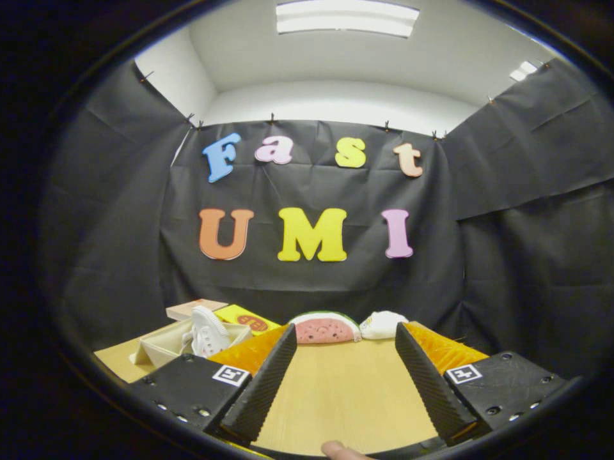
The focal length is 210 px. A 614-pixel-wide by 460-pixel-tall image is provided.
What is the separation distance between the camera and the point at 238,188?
46.27 inches

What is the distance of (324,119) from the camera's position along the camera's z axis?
1297 mm

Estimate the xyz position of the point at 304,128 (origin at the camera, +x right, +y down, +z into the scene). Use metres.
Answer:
(-0.050, -0.779, 1.237)

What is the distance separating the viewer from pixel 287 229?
3.562ft

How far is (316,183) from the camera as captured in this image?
1.134 metres

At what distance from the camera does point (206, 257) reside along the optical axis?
104.9cm

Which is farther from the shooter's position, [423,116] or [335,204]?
[423,116]

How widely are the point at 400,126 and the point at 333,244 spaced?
3.787ft

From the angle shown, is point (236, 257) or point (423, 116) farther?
point (423, 116)

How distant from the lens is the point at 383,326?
632 mm

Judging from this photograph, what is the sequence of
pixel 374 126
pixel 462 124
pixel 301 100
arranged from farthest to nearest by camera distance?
pixel 301 100
pixel 374 126
pixel 462 124

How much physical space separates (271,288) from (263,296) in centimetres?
6.6

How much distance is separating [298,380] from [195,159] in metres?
1.550

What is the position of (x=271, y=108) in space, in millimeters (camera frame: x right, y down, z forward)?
(-360, -1144, 1408)

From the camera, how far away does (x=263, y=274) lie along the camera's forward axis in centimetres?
102.9

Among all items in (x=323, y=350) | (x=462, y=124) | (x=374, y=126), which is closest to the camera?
(x=323, y=350)

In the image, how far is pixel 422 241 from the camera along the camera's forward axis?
0.979 meters

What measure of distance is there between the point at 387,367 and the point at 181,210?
1362 millimetres

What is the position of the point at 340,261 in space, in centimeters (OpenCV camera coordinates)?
(16.7, 18.4, 102.3)

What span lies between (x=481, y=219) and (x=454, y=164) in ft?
1.562

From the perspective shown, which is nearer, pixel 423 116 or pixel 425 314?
pixel 425 314

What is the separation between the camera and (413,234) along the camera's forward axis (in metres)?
0.993

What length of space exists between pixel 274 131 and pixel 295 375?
1.491 metres
